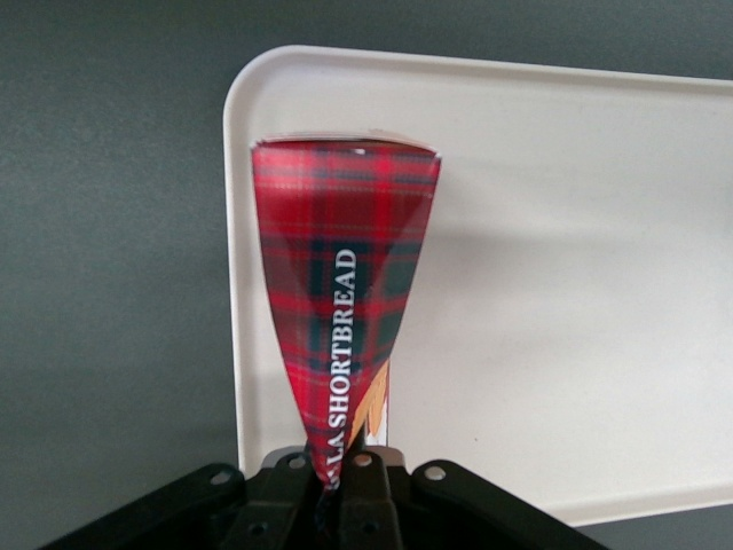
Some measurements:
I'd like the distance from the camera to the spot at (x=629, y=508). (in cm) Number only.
29.6
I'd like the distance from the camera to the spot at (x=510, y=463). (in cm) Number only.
27.0
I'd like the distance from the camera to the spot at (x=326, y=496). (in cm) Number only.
11.4
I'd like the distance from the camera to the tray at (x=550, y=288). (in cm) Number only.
25.2
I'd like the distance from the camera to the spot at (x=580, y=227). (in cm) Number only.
24.8
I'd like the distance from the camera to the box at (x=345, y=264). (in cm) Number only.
9.7
